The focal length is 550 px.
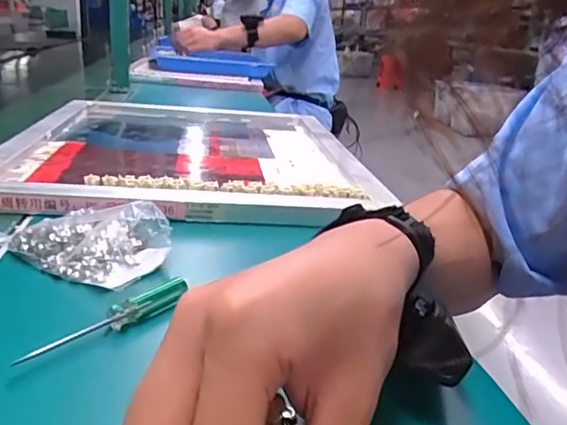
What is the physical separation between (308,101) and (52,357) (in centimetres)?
159.5

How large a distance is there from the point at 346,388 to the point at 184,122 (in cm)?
74.7

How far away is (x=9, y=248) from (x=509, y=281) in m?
0.35

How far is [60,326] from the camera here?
0.32 meters

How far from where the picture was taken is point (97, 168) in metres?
0.61

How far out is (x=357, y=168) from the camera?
626 mm

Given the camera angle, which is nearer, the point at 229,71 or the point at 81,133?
the point at 81,133

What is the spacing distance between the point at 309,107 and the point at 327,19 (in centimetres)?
28.2

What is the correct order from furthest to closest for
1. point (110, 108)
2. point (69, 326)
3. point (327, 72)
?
point (327, 72) → point (110, 108) → point (69, 326)

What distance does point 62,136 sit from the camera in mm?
708

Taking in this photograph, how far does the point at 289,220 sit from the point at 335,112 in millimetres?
1473

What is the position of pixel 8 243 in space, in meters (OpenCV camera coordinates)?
(-0.199, 0.022, 0.397)

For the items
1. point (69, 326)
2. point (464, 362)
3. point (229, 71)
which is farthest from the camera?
point (229, 71)

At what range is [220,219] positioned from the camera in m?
0.49

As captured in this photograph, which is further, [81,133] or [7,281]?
[81,133]

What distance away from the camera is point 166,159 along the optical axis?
0.67 meters

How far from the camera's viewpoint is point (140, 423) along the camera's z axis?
0.580 ft

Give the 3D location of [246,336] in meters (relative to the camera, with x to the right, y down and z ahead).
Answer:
(-0.012, 0.039, 0.171)

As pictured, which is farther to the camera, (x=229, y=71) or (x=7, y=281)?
(x=229, y=71)

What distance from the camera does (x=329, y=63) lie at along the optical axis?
1.77 m

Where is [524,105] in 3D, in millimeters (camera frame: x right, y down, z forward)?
(163, -73, 373)

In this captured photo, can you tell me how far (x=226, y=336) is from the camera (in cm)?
17.1
